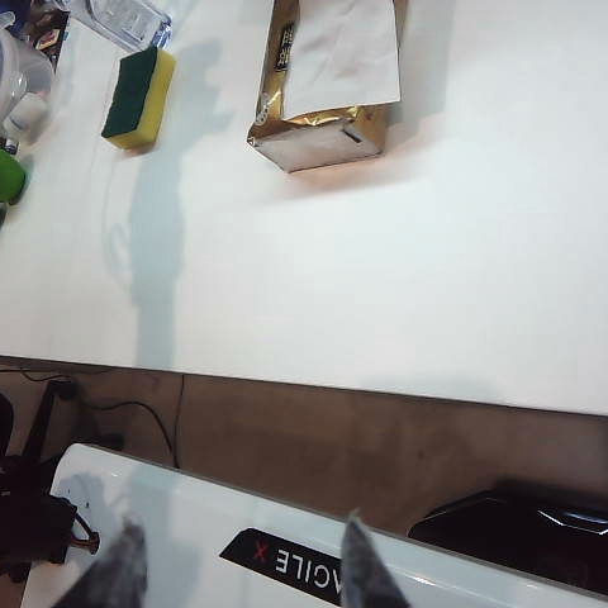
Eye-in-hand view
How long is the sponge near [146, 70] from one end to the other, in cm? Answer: Around 11.7 centimetres
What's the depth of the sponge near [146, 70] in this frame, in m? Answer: Around 0.652 metres
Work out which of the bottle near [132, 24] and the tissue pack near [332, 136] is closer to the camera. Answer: The tissue pack
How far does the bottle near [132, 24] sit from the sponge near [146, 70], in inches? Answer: Around 2.5 inches
